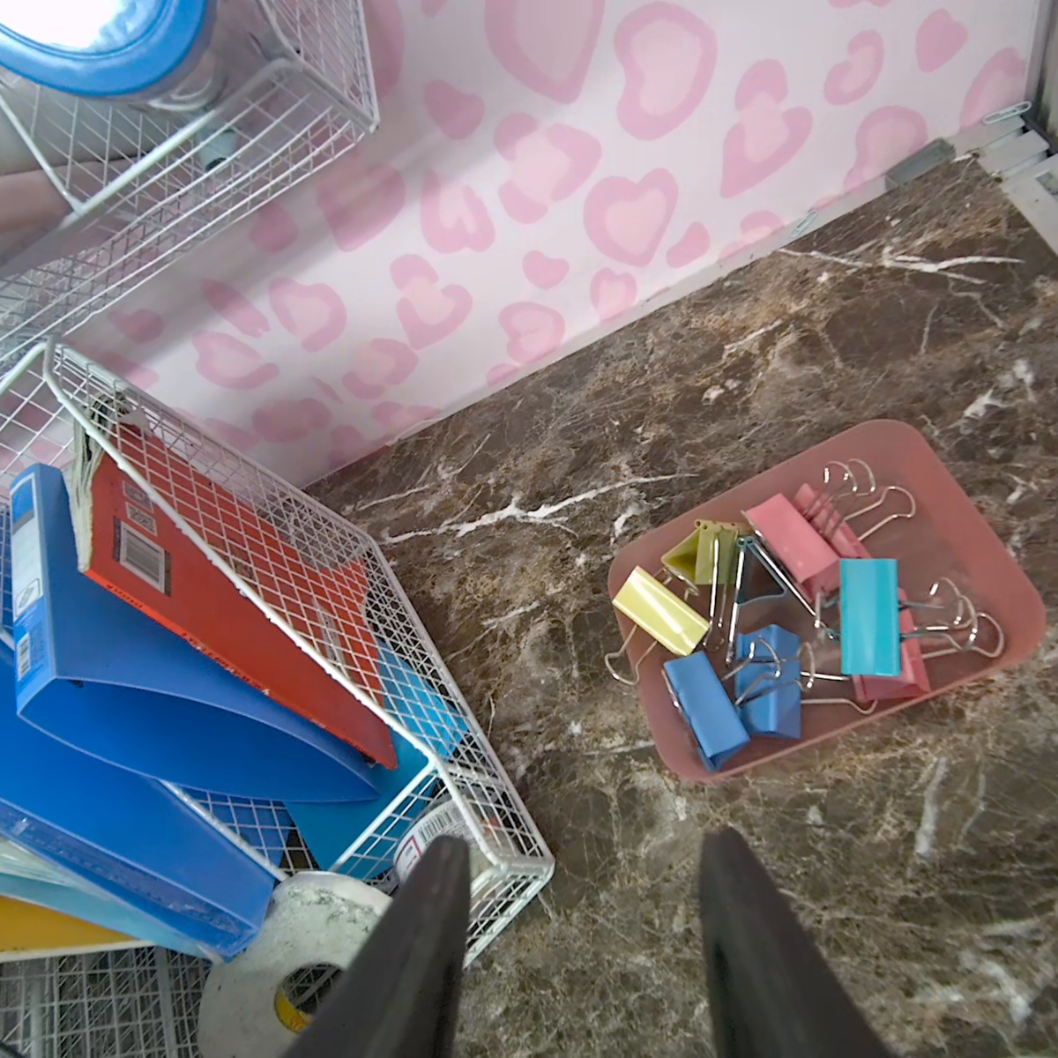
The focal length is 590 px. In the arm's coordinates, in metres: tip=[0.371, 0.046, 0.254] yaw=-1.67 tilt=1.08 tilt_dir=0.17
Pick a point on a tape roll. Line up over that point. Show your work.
Tape roll: at (326, 909)
Going straight down, the gripper lands at: (805, 909)
Gap right in the picture ≈ -0.220 m
Gap up in the picture ≈ -0.002 m
Picture right, in the arm's axes = (cos(yaw), sin(yaw)) = (cos(-1.67), sin(-1.67)) = (-0.099, -0.995)
Picture up, in the arm's axes = (-sin(yaw), cos(yaw)) = (0.995, -0.099)
Move = gap right × picture right + gap up × picture up = -0.220 × (-0.099, -0.995) + (-0.002) × (0.995, -0.099) = (0.020, 0.219) m
New position = tip + move = (0.371, 0.046) + (0.020, 0.219) = (0.391, 0.265) m
Length of the move = √(0.020² + 0.219²) = 0.220 m
Already lined up (within 0.02 m)? 0.220 ≥ 0.02, so no
